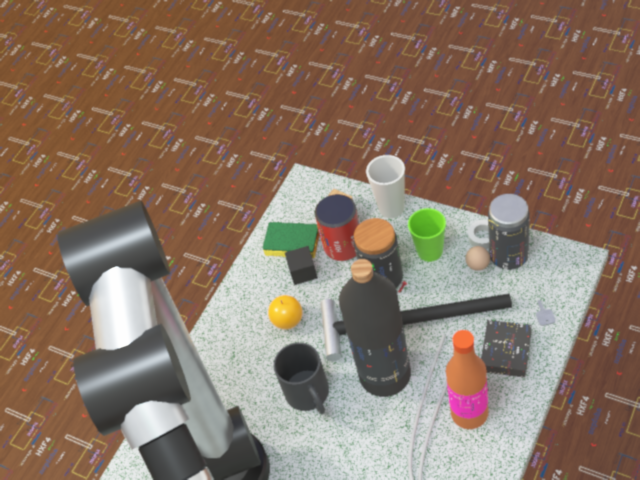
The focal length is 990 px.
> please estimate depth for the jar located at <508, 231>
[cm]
164 cm.
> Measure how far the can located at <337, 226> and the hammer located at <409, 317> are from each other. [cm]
20 cm.
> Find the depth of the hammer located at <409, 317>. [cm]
168 cm.
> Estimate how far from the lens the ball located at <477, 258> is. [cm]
171 cm.
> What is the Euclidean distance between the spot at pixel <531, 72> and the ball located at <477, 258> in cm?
174 cm.
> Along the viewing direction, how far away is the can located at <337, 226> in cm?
172 cm.
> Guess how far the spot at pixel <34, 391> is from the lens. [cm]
286 cm.
